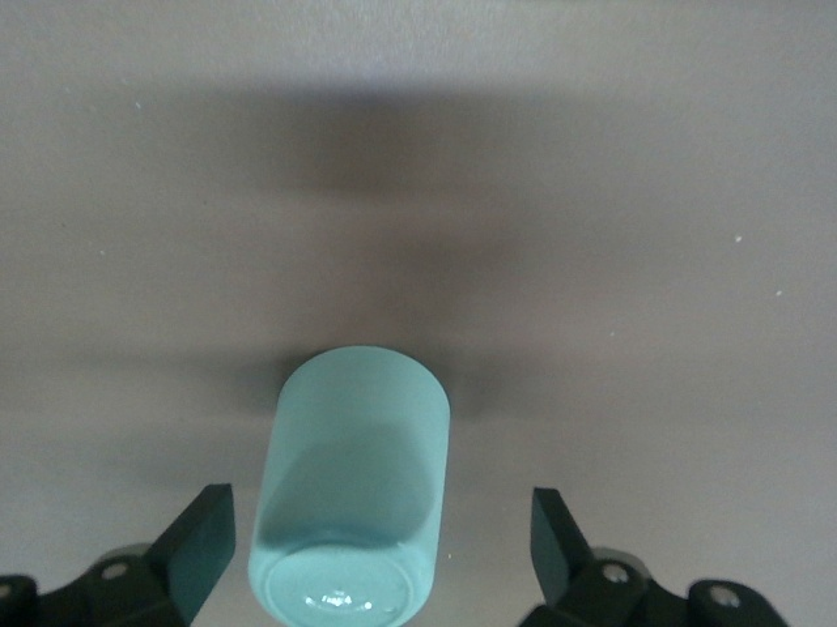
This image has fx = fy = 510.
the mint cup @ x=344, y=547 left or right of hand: left
